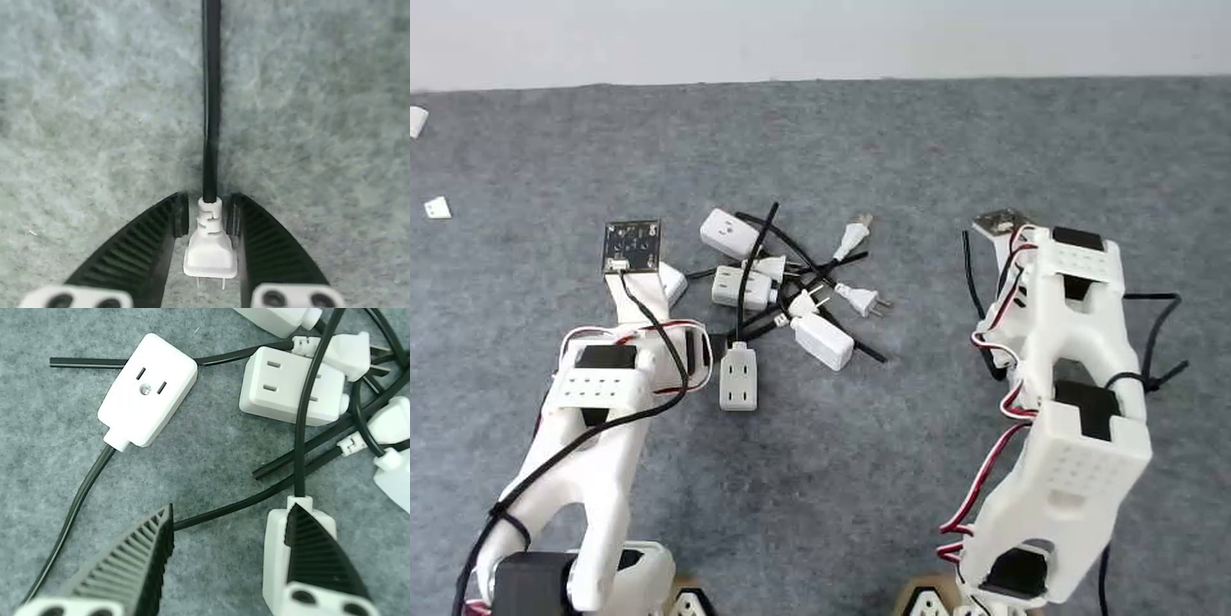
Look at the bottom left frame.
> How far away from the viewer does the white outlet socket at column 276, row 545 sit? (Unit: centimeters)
around 11.7 cm
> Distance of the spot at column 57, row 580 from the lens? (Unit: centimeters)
around 13.2 cm
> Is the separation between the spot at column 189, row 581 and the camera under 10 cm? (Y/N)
N
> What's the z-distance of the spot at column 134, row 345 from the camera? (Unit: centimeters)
around 12.8 cm
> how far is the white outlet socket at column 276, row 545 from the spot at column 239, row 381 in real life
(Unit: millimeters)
around 73 mm
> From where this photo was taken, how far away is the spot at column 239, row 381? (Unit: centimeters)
around 13.3 cm
